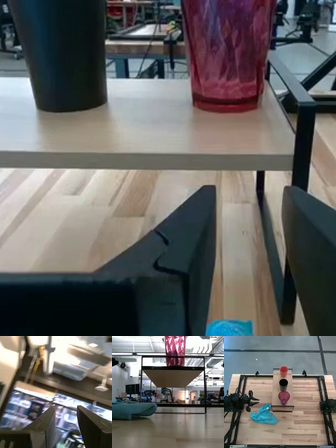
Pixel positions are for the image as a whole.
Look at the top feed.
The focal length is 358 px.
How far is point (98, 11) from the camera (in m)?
0.279
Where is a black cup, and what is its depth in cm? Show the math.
Location: (62, 16)
Opposite edges: (16, 27), (105, 22)
Size in the image = sqrt((105 - 16)^2 + (27 - 22)^2) = 89 px
True size ≈ 6.4 cm
Distance from the camera = focal length * true size / size in the image = 358 * 6.4 / 89 = 25.7 cm
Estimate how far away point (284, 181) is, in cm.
49.1
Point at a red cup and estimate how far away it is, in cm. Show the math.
Location: (226, 16)
Opposite edges: (184, 26), (270, 26)
Size in the image = 270 - 184 = 86 px
True size ≈ 6.8 cm
Distance from the camera = focal length * true size / size in the image = 358 * 6.8 / 86 = 28.3 cm
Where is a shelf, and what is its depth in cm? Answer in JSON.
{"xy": [88, 121], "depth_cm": 27.0}
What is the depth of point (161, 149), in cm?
22.7
